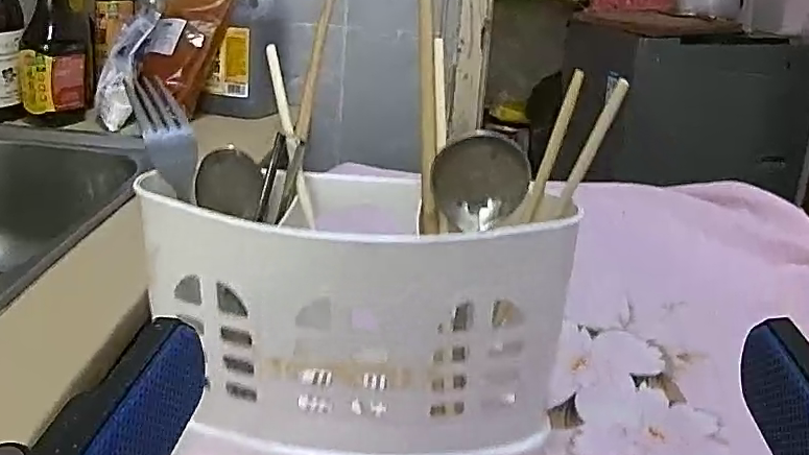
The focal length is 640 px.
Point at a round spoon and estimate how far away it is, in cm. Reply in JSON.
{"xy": [482, 174], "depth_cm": 27.2}
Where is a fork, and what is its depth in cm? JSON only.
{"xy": [169, 141], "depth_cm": 26.9}
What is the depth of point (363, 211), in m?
0.295
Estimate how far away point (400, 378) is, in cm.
23.8
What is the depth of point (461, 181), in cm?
27.3
